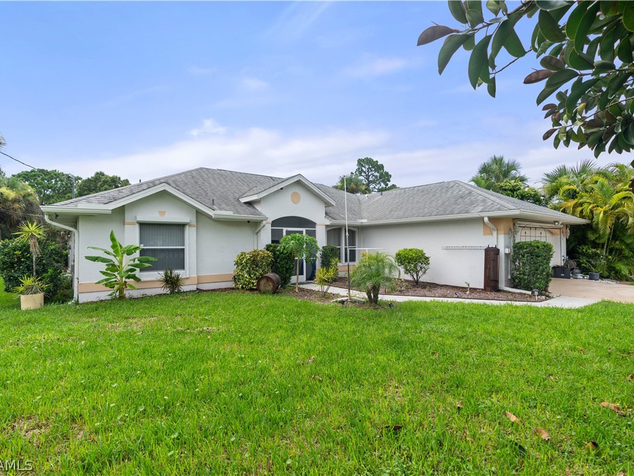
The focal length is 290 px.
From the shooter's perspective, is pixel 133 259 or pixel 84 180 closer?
pixel 133 259

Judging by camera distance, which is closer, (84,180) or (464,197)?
(464,197)

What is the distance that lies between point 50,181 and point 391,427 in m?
62.2

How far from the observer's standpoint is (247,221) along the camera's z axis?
13502mm

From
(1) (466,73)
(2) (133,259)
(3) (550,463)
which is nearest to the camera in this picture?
(1) (466,73)

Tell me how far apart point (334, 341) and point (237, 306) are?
4.16 meters

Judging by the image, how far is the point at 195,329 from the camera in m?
6.66

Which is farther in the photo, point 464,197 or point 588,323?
point 464,197

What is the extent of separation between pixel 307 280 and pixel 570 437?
12400 millimetres

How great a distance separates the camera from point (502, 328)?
6.62 meters

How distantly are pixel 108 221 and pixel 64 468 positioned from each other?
31.6ft

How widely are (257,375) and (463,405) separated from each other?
2.74 m

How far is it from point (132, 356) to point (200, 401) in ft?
7.32

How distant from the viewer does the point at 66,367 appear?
4.60 m

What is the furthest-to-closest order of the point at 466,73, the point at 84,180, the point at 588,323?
the point at 84,180
the point at 588,323
the point at 466,73

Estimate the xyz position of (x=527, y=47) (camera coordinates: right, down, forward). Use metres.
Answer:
(1.72, -1.56, 2.44)

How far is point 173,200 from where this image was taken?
1138 centimetres

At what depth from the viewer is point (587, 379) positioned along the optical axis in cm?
422

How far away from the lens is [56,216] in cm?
1009

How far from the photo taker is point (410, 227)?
49.0 feet

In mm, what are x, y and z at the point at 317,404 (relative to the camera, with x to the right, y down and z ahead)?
(-4, 2039, 3577)

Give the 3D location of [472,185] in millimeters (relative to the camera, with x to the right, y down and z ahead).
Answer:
(8731, -2922, 16655)

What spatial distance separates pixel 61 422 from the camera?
10.6 ft
